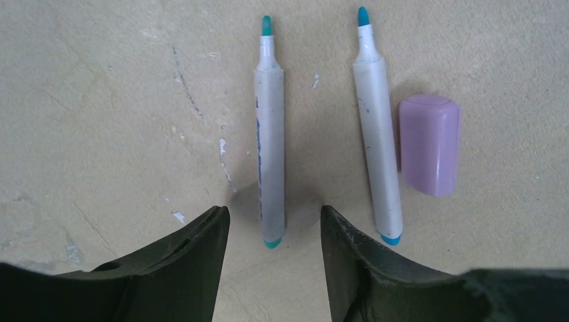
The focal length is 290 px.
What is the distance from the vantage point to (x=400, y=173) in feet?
0.463

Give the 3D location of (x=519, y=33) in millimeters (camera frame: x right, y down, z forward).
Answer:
(89, -50, 110)

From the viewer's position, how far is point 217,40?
12.2cm

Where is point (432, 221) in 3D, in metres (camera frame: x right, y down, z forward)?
(0.076, 0.030, 0.151)

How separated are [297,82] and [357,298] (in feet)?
0.291

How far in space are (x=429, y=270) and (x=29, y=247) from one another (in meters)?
0.240

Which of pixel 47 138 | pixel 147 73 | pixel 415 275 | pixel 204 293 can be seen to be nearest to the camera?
pixel 415 275

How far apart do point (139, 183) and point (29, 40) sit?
80 mm

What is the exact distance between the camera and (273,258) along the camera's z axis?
0.569 feet

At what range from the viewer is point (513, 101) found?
12.1 cm

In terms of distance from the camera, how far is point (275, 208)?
14.7cm

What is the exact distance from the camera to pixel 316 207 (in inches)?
6.07

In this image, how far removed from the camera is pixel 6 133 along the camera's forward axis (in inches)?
5.98

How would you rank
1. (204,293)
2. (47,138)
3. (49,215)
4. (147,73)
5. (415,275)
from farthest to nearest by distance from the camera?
(49,215), (47,138), (147,73), (204,293), (415,275)

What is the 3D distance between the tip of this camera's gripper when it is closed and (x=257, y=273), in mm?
56

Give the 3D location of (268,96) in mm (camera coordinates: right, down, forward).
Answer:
(-8, -28, 120)

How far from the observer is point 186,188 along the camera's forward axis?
15.7 centimetres

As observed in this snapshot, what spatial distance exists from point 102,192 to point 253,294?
0.365 feet

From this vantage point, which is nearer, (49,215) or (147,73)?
(147,73)

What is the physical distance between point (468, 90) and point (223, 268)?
163 millimetres

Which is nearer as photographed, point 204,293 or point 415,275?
point 415,275

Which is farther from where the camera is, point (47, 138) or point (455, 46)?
point (47, 138)

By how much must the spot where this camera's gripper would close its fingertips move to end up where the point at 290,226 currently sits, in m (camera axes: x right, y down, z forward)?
(0.009, 0.011, 0.013)

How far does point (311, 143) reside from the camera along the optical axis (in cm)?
13.8

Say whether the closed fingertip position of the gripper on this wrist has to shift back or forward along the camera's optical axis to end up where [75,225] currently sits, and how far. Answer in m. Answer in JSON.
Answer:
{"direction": "forward", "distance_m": 0.029}

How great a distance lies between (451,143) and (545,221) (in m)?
0.083

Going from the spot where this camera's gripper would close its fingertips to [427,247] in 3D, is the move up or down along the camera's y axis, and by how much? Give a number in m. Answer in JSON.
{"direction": "down", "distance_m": 0.022}
